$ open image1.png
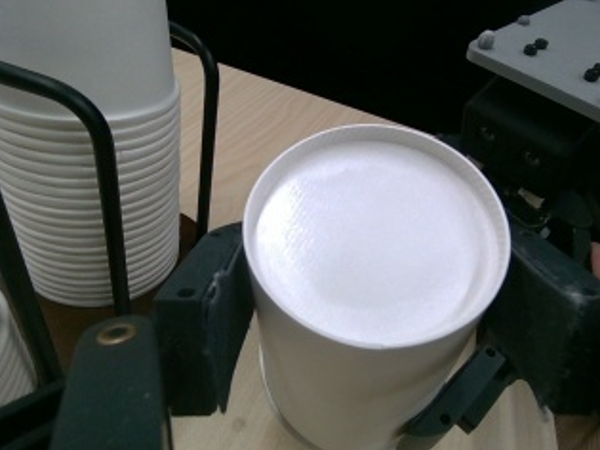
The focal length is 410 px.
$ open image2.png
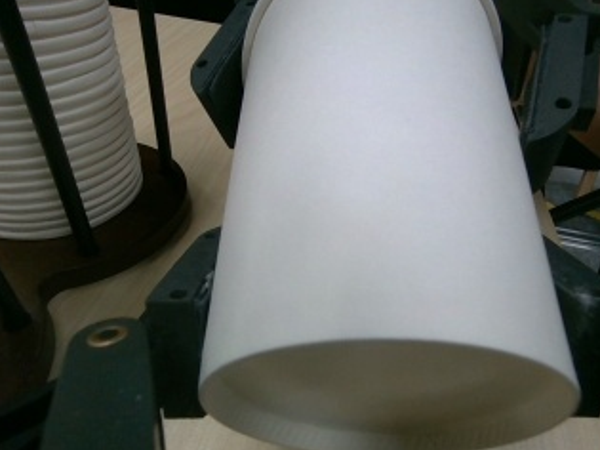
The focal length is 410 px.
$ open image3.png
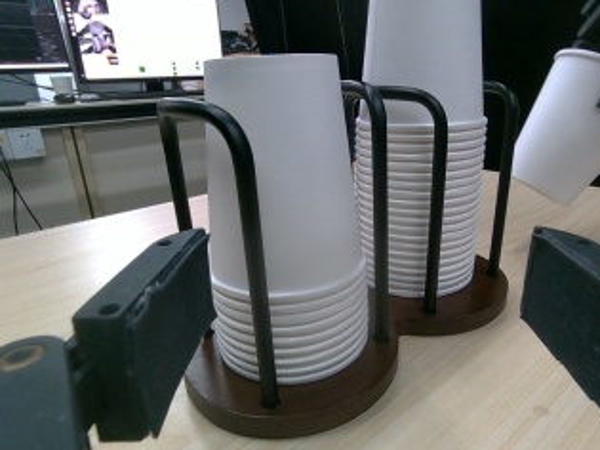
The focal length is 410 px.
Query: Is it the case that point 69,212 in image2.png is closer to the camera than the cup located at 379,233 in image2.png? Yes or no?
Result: No.
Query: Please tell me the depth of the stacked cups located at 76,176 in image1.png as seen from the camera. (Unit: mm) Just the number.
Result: 160
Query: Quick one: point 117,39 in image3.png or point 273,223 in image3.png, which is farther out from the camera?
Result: point 117,39 in image3.png
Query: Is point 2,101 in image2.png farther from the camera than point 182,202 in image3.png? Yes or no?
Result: No.
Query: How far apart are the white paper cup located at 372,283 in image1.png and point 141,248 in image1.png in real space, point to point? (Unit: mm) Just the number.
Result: 146
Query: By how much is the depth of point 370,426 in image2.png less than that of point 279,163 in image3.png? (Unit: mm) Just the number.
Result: 76
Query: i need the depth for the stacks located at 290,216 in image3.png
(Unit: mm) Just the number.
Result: 159
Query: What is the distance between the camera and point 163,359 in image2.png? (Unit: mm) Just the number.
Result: 69
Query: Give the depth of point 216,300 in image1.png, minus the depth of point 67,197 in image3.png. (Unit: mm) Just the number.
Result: -1389
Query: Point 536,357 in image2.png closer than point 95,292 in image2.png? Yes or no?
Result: Yes.
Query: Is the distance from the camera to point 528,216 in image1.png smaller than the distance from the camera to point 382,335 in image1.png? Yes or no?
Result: No.
